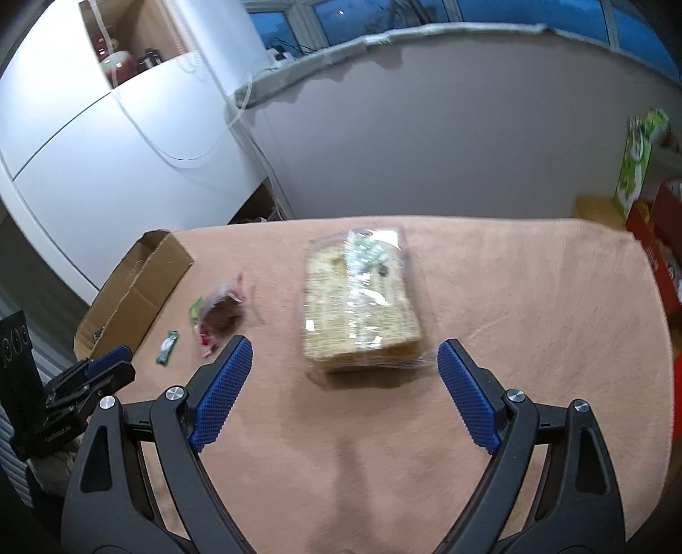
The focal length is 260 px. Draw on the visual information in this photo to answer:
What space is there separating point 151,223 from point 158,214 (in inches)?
1.19

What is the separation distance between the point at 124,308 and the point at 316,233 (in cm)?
28.1

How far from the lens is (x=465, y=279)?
19.6 centimetres

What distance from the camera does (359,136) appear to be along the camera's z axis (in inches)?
24.56

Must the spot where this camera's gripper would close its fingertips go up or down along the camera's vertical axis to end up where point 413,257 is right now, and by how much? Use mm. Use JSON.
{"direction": "up", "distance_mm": 48}

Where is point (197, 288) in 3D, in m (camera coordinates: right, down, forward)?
(-0.196, 0.025, 0.316)

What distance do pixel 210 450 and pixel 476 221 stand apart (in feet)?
1.055

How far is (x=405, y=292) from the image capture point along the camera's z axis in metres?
0.172

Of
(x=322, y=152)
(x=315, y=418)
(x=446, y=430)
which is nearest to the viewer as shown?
(x=446, y=430)

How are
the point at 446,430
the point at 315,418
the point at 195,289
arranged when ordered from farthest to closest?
the point at 195,289
the point at 315,418
the point at 446,430

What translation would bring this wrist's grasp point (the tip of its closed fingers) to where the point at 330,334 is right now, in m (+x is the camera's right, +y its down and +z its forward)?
(-0.009, 0.006, 0.040)

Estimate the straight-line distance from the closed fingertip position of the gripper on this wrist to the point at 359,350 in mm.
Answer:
31

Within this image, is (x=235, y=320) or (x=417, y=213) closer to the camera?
(x=235, y=320)

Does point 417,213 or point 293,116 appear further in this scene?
point 417,213

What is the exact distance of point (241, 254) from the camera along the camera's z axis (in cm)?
32.7

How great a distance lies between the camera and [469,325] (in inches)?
6.73

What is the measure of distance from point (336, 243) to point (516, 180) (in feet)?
1.961

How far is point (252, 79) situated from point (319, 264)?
678 mm

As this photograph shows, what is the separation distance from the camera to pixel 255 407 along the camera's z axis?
182mm

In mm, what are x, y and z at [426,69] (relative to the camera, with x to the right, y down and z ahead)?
(181, -437, 426)

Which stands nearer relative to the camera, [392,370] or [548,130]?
[392,370]

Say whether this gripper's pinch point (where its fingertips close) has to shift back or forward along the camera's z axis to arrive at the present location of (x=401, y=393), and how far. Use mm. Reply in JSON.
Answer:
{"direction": "forward", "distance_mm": 29}

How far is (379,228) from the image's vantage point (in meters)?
0.214

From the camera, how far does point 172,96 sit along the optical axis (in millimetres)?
464

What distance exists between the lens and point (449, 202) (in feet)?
2.240

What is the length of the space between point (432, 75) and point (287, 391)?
622 millimetres

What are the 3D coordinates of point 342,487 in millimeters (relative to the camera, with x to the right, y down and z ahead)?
(-1, 138, 124)
